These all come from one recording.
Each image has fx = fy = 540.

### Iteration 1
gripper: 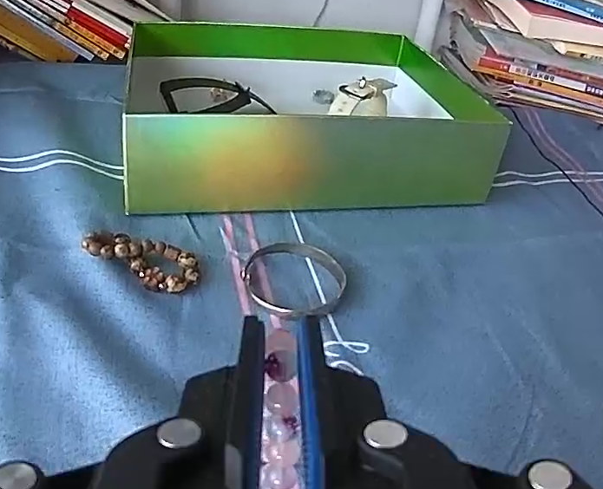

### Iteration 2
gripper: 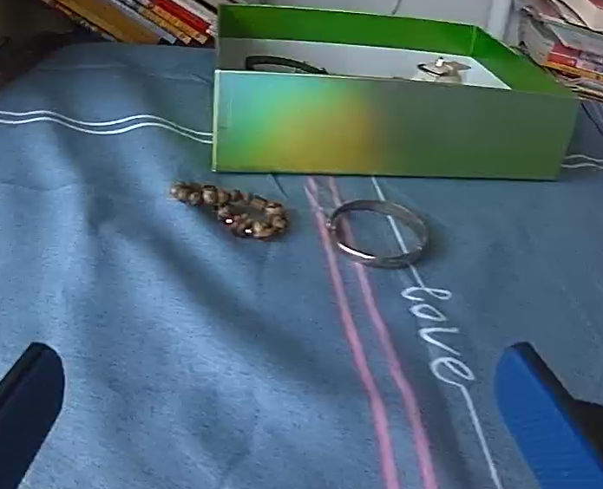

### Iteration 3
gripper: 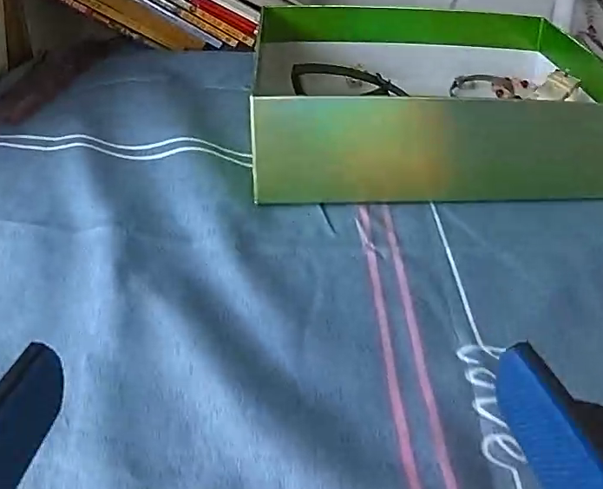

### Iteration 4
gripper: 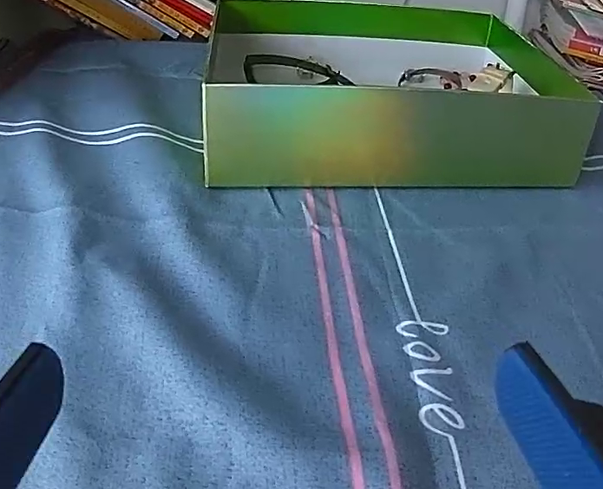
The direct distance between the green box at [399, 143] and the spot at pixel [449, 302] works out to 4 in.
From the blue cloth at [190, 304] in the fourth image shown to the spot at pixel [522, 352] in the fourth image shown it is 7 in.
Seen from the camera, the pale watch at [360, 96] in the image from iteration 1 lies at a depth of 16 in.
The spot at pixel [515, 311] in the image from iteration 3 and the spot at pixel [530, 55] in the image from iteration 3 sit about 13 in from each other.
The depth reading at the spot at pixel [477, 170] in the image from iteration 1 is 15 in.
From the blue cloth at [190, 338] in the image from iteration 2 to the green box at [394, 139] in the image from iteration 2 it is 8 in.
